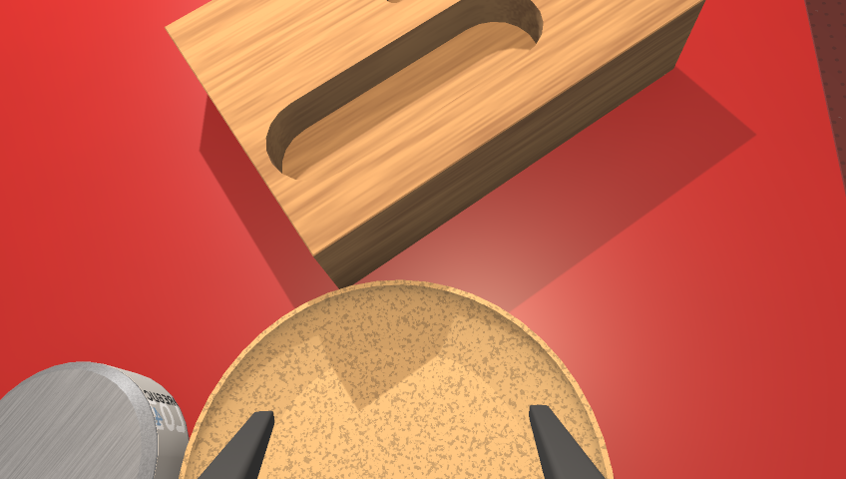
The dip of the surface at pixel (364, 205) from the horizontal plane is 0 deg.
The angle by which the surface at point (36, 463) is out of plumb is 90 deg.
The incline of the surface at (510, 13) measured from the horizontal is 90 deg.
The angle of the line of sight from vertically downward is 24 deg.
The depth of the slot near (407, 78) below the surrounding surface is 2 centimetres.
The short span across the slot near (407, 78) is 5 centimetres.
